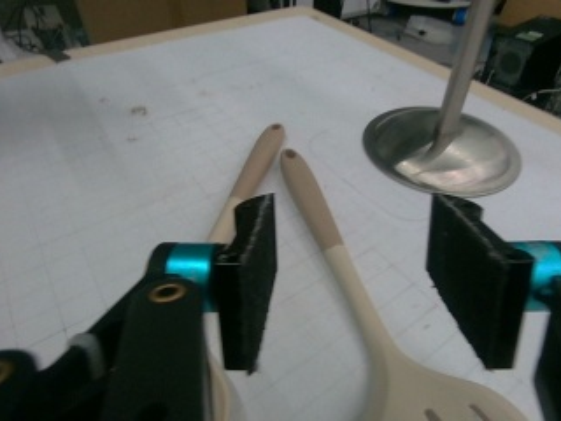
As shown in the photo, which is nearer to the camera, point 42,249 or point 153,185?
point 42,249

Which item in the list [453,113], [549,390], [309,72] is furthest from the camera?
[309,72]

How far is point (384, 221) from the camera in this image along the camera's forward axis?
0.283 metres

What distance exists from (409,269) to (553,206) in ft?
0.475

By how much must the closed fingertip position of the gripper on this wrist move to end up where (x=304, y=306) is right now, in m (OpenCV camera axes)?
(-0.004, 0.052, 0.122)

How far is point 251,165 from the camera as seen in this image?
0.316 m

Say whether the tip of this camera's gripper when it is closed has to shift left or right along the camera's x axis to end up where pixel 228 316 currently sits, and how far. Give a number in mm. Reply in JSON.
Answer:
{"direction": "left", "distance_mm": 29}

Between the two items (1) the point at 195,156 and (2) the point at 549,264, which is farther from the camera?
(1) the point at 195,156

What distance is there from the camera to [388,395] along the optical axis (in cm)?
17.4

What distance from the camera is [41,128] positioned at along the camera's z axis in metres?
0.397

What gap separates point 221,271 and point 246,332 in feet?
0.042

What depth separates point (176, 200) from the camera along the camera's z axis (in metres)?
0.310

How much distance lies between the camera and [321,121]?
391 mm

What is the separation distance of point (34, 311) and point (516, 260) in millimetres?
265

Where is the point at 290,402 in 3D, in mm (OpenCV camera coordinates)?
(5, 97, 193)

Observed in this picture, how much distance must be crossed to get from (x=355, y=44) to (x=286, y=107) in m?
0.210

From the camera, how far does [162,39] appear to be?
1.975 ft

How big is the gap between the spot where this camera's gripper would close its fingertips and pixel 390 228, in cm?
17.8

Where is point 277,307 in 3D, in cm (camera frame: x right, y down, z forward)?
(-0.1, 5.9, 23.4)

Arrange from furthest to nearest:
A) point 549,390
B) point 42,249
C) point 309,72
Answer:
point 309,72
point 42,249
point 549,390

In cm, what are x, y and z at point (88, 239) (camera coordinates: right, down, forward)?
(-13.6, 2.1, 28.3)

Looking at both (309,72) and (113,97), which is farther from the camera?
(309,72)

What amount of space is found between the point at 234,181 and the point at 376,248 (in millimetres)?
131

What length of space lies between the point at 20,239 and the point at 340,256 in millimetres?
228

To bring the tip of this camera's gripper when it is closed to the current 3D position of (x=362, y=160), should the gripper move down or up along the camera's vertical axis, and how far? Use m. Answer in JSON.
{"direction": "up", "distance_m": 0.052}

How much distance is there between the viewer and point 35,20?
1.929 meters

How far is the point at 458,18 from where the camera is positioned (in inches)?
95.81
